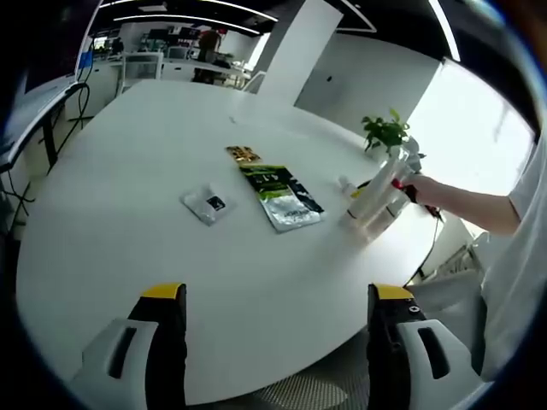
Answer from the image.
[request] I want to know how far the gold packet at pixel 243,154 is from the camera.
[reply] 37.8 cm
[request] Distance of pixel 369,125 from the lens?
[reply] 93.8 cm
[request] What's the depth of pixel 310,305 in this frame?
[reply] 19.3 cm
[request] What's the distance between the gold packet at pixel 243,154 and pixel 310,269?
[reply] 27.3 cm
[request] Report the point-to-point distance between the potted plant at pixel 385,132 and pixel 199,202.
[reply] 104.5 cm
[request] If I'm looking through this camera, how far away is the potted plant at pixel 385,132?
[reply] 85.5 cm
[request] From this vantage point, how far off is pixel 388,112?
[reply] 206.0 cm
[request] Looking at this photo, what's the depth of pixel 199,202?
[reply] 23.6 cm
